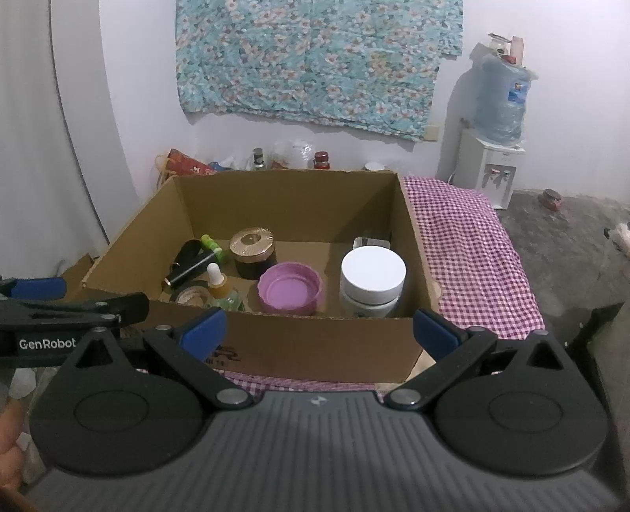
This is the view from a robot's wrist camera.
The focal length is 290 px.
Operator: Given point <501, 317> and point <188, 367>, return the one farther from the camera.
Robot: point <501, 317>
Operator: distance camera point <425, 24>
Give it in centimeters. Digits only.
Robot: 101.7
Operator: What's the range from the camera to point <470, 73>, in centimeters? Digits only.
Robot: 112.5
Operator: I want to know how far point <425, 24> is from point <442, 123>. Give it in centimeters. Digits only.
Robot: 52.4
